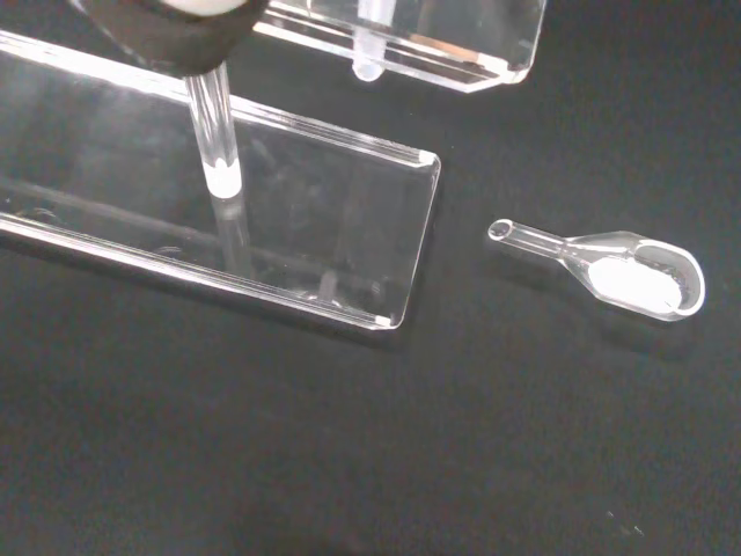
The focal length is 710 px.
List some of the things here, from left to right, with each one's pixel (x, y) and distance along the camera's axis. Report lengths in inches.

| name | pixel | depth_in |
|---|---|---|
| clear glass weighing funnel | [100, 158] | 13.4 |
| translucent plastic tube | [210, 100] | 10.4 |
| clear glass weighing funnel | [462, 45] | 6.5 |
| clear glass weighing funnel | [628, 270] | 13.6 |

